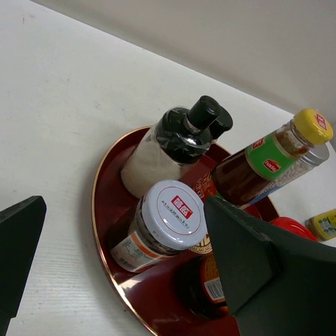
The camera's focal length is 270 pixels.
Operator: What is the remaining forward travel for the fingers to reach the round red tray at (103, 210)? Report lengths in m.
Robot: 0.082
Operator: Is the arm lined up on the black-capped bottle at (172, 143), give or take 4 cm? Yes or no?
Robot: no
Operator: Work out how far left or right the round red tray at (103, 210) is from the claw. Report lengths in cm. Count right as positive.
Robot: -2.7
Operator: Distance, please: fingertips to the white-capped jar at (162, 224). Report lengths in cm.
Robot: 7.7
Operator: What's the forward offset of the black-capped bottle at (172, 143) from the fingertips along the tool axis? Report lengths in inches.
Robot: 4.3
